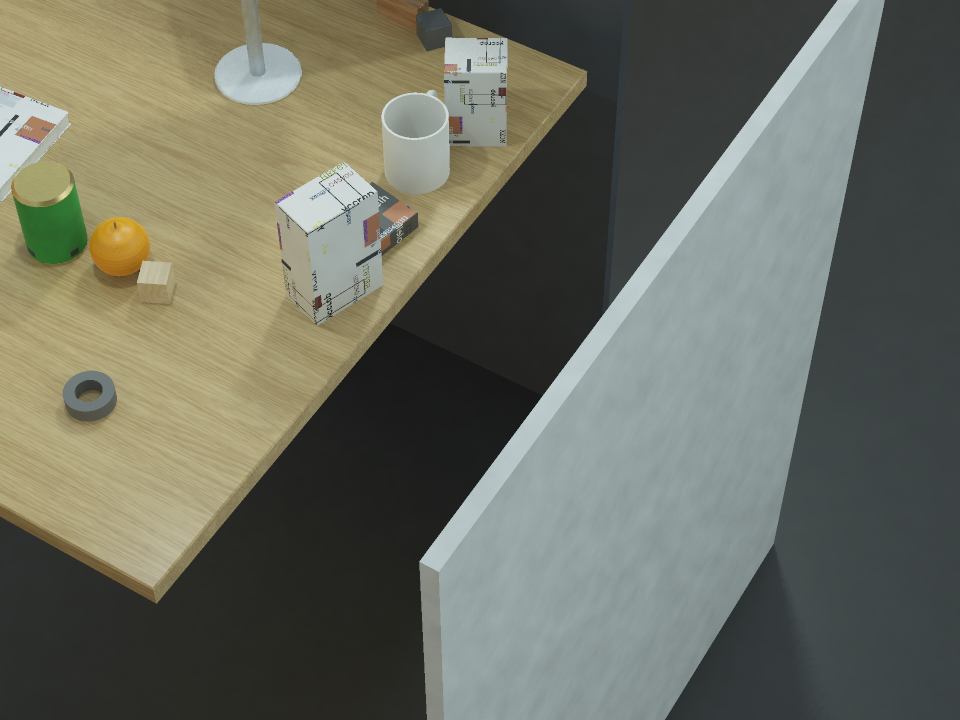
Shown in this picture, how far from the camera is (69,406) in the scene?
88.18 inches

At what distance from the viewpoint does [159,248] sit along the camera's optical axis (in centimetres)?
241.5

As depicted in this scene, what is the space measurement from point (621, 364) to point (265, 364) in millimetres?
531

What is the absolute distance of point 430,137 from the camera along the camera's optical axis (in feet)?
7.876

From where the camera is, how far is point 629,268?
352.1 centimetres

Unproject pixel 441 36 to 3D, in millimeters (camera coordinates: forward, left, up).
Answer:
(2623, 51, 429)

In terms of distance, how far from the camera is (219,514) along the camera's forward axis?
217.8 centimetres

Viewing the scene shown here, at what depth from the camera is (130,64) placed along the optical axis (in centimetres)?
262.0

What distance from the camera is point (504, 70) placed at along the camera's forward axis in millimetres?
2426

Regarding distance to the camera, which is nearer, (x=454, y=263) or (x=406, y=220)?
(x=406, y=220)

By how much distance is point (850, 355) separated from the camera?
3395mm

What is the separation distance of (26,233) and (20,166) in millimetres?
148

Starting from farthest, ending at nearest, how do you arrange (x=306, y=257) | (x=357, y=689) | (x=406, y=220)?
(x=357, y=689), (x=406, y=220), (x=306, y=257)

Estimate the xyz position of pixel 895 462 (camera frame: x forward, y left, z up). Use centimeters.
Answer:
(325.4, -68.3, -16.9)

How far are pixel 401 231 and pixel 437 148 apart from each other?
0.112 meters

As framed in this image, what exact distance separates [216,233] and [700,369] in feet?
2.060

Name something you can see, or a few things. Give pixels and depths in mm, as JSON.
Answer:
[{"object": "block", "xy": [433, 29], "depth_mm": 2608}, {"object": "cube", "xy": [156, 282], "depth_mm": 2335}]

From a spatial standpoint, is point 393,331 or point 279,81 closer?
point 279,81
